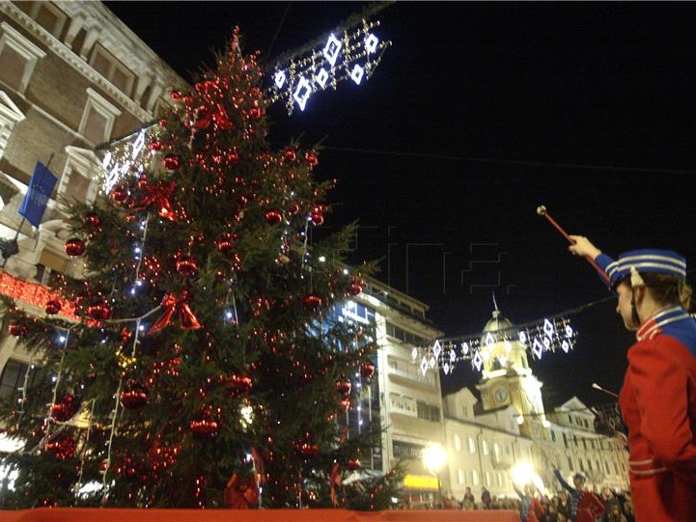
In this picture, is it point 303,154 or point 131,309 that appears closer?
point 131,309

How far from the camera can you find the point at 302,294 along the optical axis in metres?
6.21

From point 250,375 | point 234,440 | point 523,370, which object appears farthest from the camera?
point 523,370

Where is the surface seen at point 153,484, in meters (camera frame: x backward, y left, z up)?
(-4.80, 2.17, -2.49)

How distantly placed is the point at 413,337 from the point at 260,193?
113ft

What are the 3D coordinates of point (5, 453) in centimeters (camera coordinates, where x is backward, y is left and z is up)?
(-490, 386, -216)

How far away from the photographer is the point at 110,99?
18344 millimetres

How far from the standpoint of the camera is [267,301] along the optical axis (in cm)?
608

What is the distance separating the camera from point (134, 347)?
184 inches

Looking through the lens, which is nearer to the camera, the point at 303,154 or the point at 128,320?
the point at 128,320

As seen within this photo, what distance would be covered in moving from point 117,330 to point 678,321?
584 centimetres

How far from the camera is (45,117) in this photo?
15841 millimetres

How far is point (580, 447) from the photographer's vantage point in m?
65.3

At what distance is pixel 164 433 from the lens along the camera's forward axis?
192 inches

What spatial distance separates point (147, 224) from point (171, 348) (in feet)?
5.54

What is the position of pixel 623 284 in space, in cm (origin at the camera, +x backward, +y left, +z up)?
(-208, -134, -11)

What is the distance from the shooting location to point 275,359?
5919 millimetres

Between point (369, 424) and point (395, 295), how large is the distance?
34.8m

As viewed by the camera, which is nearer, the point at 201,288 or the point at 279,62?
the point at 201,288

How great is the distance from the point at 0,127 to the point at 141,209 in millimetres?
12622

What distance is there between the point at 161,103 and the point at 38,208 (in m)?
7.94

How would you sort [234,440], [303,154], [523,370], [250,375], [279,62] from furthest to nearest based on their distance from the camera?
[523,370] > [279,62] > [303,154] > [250,375] > [234,440]

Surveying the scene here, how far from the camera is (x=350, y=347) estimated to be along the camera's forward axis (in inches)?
250
